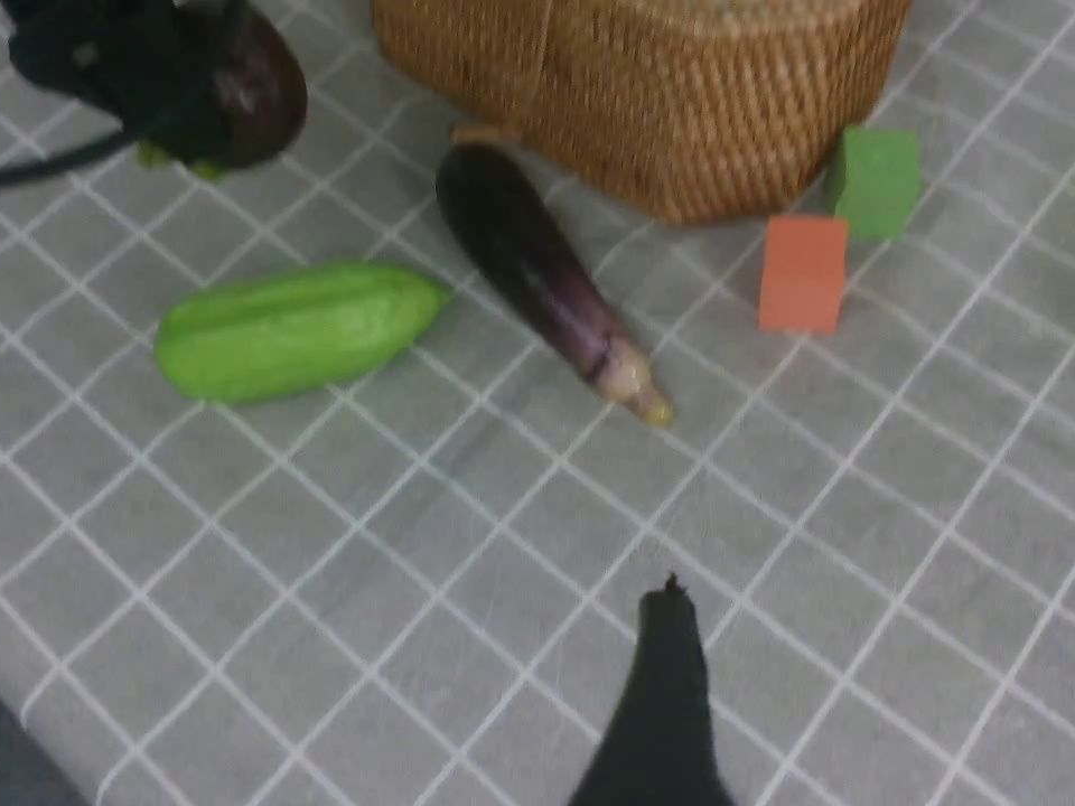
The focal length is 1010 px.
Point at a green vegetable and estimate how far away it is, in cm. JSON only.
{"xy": [298, 330], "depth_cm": 43.2}
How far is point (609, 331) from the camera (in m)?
0.44
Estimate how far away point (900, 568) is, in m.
0.42
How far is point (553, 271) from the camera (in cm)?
44.6
